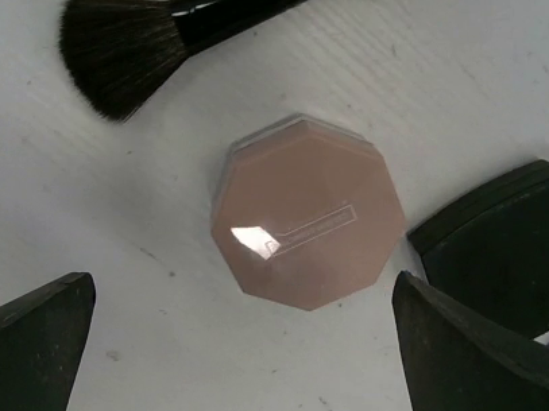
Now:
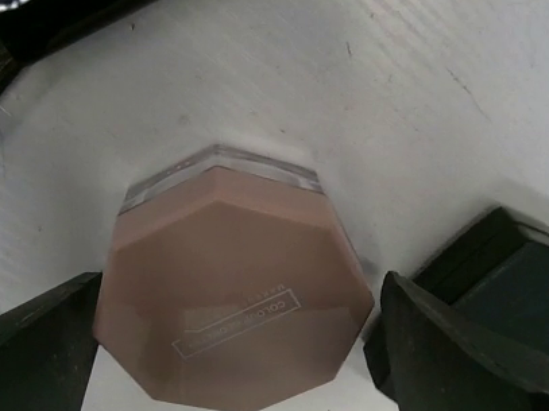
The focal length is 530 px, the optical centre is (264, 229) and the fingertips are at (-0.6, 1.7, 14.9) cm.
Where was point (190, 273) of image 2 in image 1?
[284, 189]
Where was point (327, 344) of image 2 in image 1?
[373, 251]
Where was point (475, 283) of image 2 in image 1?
[498, 204]
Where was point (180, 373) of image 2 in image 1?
[268, 270]
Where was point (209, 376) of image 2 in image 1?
[289, 274]
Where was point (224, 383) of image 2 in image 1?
[299, 280]
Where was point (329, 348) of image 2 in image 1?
[375, 255]
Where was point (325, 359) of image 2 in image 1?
[371, 263]
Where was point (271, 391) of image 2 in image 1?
[331, 289]
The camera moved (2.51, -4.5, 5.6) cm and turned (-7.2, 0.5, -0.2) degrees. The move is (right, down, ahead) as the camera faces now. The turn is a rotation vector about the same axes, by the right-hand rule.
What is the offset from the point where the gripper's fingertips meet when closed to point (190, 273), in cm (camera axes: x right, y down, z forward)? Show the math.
Match in image 1: (284, 189)
Lens distortion: small
Without the rotation = (284, 189) rotated by (7.2, -0.5, 0.2) degrees = (280, 121)
Parallax in y = 121 - 273 = -152 px
Pixels from centre = 121 - 229 = -108 px
Depth = (focal length * move down - pixels from centre * move ahead) / parallax = (530 * (-4.5) - (-108) * 5.6) / (-152) = (-2385 - (-604.8)) / (-152) = -1780.2 / (-152) = 11.7 cm
Right of the camera = (x - centre x) * depth / focal length = (190 - 264) * 11.7 / 530 = -1.6 cm
Down from the camera = (y - centre y) * depth / focal length = (273 - 229) * 11.7 / 530 = 1.0 cm
From the fingertips = (right, down, depth) - fingertips = (-1.6, 1.0, 11.7) - (-0.6, 1.7, 14.9) = (-1.0, -0.7, -3.2) cm
Is that point where the fingertips would close? no
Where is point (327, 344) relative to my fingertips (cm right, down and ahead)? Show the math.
Match in image 1: (373, 251)
Lens distortion: small
Without the rotation = (373, 251) rotated by (7.2, -0.5, 0.2) degrees = (369, 185)
Parallax in y = 185 - 344 = -159 px
Pixels from centre = 185 - 229 = -44 px
Depth = (focal length * move down - pixels from centre * move ahead) / parallax = (530 * (-4.5) - (-44) * 5.6) / (-159) = (-2385 - (-246.4)) / (-159) = -2138.6 / (-159) = 13.5 cm
Right of the camera = (x - centre x) * depth / focal length = (327 - 264) * 13.5 / 530 = 1.6 cm
Down from the camera = (y - centre y) * depth / focal length = (344 - 229) * 13.5 / 530 = 2.9 cm
From the fingertips = (right, down, depth) - fingertips = (1.6, 2.9, 13.5) - (-0.6, 1.7, 14.9) = (2.2, 1.2, -1.4) cm
Is that point where the fingertips would close? maybe
